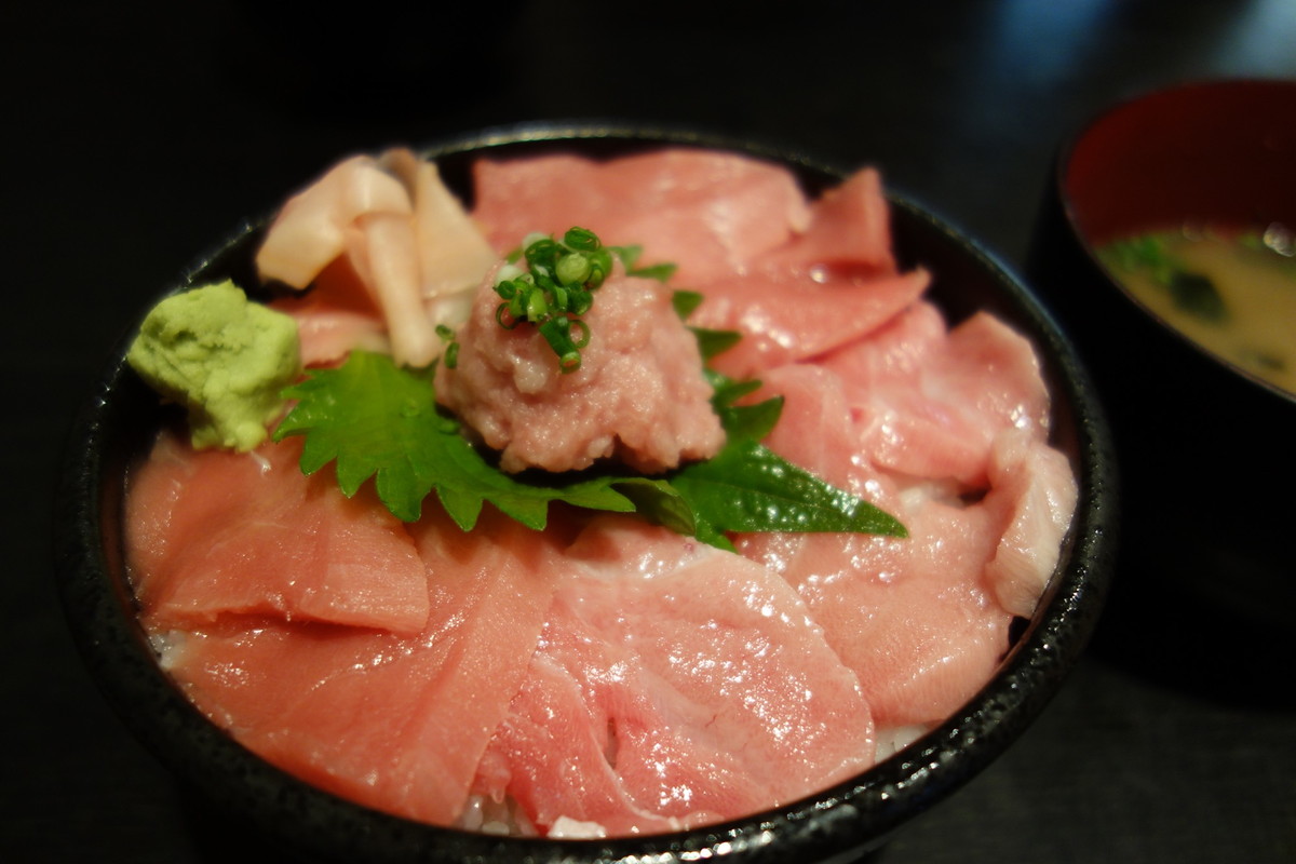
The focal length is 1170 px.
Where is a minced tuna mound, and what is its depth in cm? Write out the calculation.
Location: (591, 400)
Endpoints: (435, 383), (711, 391)
Size in the image = √((711 - 435)² + (391 - 383)²) = 276 px
Real size ≈ 4.0 cm
Distance from the camera = focal length · real size / size in the image = 1170 · 4.0 / 276 = 17.0 cm
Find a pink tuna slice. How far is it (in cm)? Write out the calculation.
Location: (387, 680)
Endpoints: (239, 739), (550, 598)
Size in the image = √((550 - 239)² + (739 - 598)²) = 341 px
Real size ≈ 4.6 cm
Distance from the camera = focal length · real size / size in the image = 1170 · 4.6 / 341 = 15.8 cm
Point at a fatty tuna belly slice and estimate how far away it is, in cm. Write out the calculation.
Location: (673, 692)
Endpoints: (513, 703), (855, 680)
Size in the image = √((855 - 513)² + (703 - 680)²) = 343 px
Real size ≈ 4.8 cm
Distance from the camera = focal length · real size / size in the image = 1170 · 4.8 / 343 = 16.4 cm
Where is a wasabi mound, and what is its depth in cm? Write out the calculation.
Location: (219, 363)
Endpoints: (160, 304), (273, 419)
Size in the image = √((273 - 160)² + (419 - 304)²) = 161 px
Real size ≈ 2.5 cm
Distance from the camera = focal length · real size / size in the image = 1170 · 2.5 / 161 = 18.2 cm
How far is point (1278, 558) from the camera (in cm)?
20.4
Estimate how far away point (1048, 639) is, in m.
0.157
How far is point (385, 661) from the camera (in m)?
0.160
